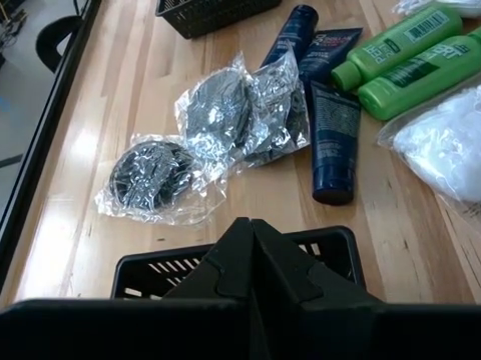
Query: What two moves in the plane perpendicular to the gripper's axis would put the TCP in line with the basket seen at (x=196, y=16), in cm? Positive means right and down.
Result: (-4.0, -11.1)
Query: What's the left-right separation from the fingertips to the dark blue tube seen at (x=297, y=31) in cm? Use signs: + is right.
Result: 6.2
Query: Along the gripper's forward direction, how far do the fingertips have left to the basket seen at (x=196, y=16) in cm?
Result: 33.5
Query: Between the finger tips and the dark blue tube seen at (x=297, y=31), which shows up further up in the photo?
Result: the dark blue tube seen at (x=297, y=31)
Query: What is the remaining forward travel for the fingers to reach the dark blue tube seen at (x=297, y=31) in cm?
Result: 24.5
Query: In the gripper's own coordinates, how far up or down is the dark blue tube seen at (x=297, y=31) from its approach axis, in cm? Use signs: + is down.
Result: -8.7
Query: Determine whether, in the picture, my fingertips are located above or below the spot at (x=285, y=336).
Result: above
